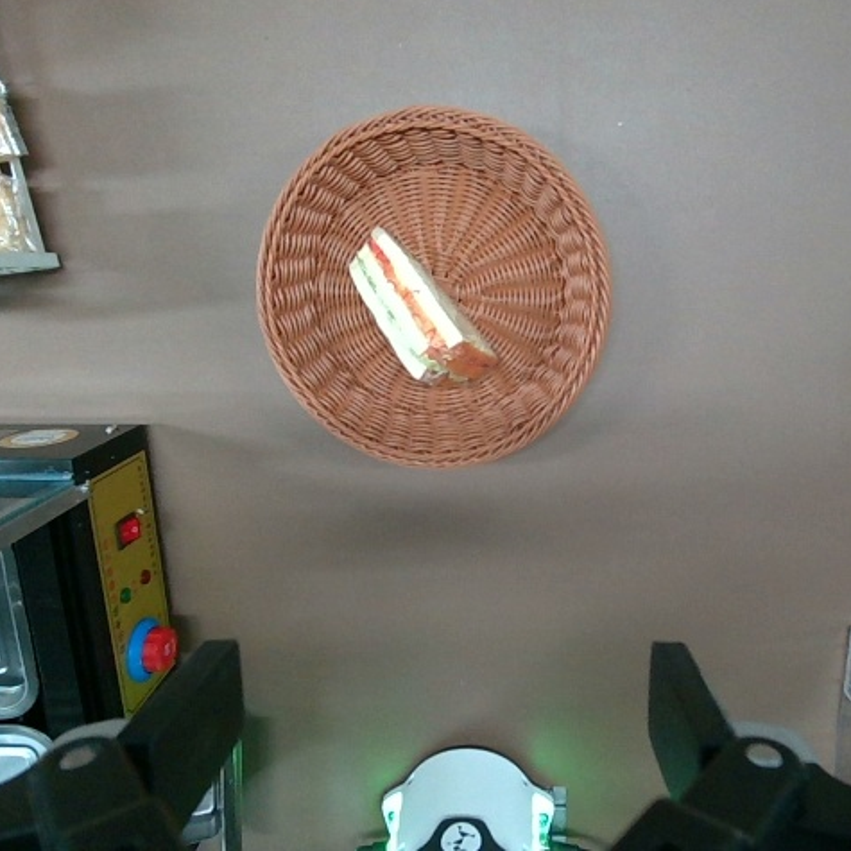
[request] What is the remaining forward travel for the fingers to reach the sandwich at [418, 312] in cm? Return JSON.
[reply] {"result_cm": 38.5}
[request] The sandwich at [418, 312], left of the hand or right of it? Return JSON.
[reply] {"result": "left"}
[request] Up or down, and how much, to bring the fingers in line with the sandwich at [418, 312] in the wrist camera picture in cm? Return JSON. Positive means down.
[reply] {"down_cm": -7.9}
